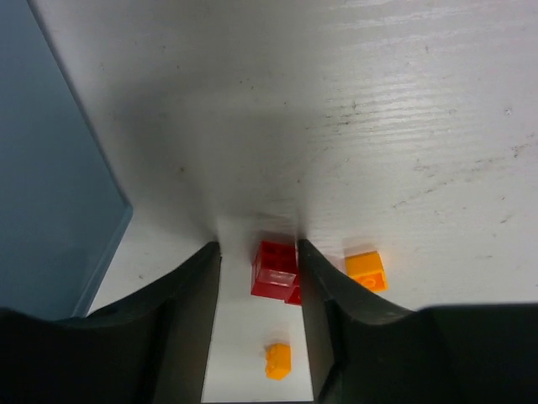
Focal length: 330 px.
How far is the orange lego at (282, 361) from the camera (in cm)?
19.8
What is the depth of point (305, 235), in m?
0.15
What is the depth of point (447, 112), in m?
0.11
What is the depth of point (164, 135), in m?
0.12
